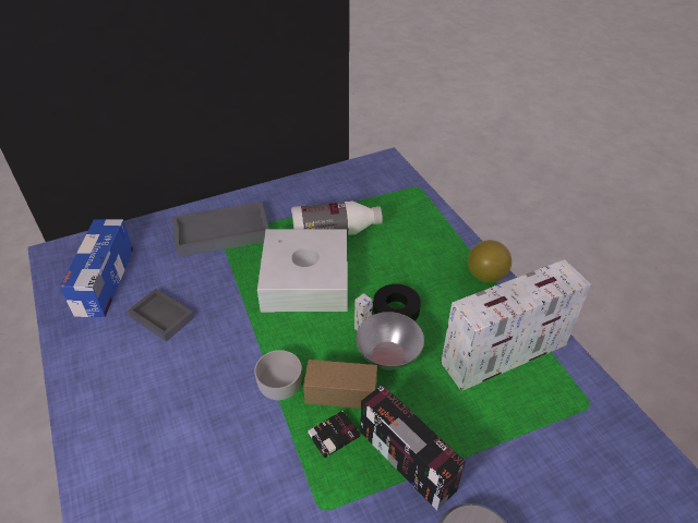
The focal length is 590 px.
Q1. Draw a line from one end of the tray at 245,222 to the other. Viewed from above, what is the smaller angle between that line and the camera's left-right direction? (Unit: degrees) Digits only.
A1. 15

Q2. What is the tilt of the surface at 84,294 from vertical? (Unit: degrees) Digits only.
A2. 0

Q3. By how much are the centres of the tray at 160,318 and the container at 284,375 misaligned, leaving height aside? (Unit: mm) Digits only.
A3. 218

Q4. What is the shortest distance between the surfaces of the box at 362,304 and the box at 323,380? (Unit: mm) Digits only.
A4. 79

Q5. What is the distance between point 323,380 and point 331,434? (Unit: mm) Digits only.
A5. 66

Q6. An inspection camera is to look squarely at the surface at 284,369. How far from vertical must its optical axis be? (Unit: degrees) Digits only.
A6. 1

